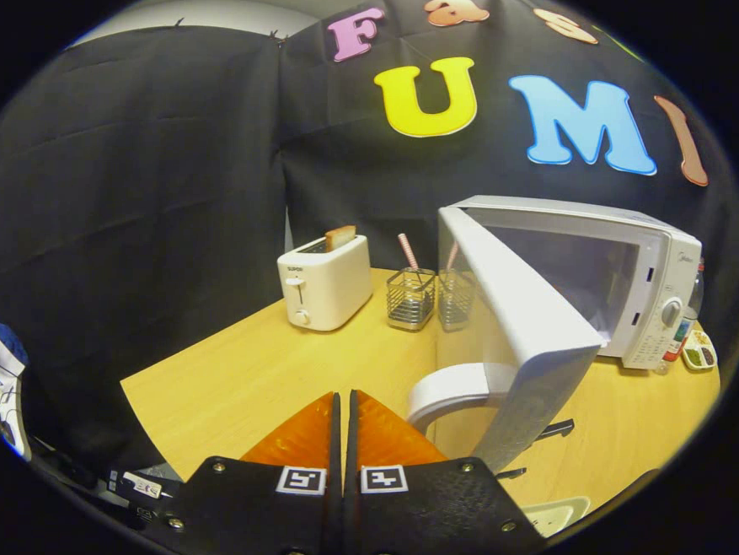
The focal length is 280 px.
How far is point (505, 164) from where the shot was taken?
562mm

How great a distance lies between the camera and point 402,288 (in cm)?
50.7

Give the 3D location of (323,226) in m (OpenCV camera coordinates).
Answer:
(-0.158, -0.203, 0.930)

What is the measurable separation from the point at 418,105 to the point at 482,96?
0.618ft

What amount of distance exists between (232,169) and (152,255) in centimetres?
39.9

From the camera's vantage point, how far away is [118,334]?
51.5cm

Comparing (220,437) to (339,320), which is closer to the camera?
(220,437)

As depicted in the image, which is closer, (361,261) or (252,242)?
(361,261)

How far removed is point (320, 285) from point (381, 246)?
42.0 cm

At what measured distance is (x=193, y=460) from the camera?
199mm

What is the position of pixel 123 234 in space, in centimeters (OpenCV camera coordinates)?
(-65.1, -14.3, 50.9)

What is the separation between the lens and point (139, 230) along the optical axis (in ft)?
1.801

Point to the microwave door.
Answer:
(519, 326)

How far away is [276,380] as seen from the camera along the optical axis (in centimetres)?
37.4

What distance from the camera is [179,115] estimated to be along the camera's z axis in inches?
21.30

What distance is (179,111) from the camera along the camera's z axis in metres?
0.536

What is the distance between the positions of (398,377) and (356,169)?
2.277ft

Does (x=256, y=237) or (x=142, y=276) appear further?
(x=256, y=237)
